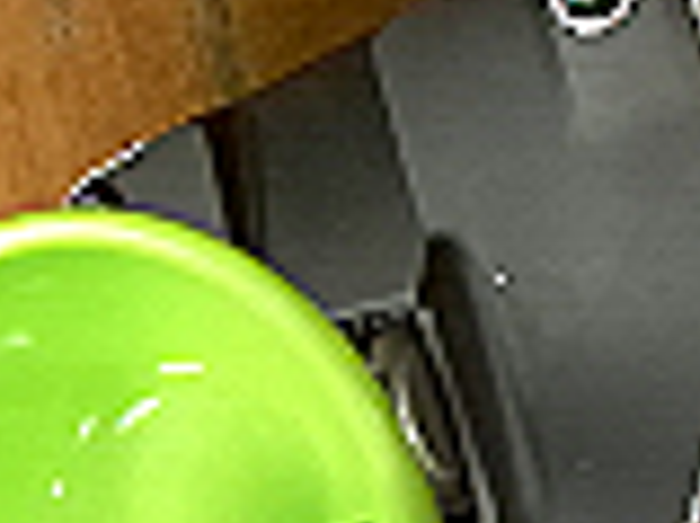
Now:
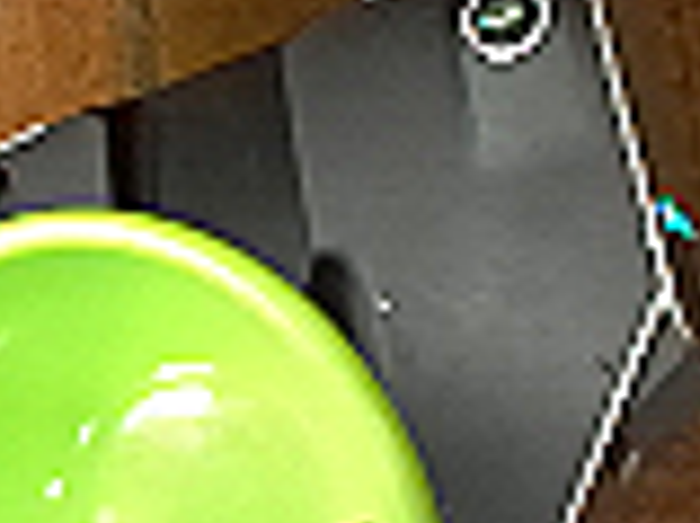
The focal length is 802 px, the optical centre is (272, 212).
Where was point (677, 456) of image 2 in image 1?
out of view
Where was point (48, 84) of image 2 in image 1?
[138, 98]
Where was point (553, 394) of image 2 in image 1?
[679, 350]
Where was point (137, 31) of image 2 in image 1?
[218, 38]
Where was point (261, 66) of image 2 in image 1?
[350, 61]
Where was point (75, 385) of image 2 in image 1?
moved
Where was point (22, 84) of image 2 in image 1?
[112, 101]
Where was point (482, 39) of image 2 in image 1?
[571, 14]
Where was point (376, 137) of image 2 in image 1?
[475, 119]
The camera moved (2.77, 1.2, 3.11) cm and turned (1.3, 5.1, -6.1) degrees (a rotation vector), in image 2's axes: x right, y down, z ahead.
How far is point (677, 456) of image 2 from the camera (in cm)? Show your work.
Same point in image 1: out of view, so can't triangulate
Estimated depth ≈ 73.2 cm
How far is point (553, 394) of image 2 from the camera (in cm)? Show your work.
Same point in image 1: (679, 350)
Lens distortion: small
Without the rotation = (679, 350) rotated by (-1.3, -5.1, 6.1) degrees = (578, 400)
Disparity in x = 578 - 553 = 25 px
Pixels from centre = 578 - 272 = 306 px
Depth = (focal length × move right - pixels from centre × move ahead) / disparity = (802 × 2.77 - 306 × 3.11) / 25 = (2221.54 - 951.66) / 25 = 1269.88 / 25 = 50.8 cm
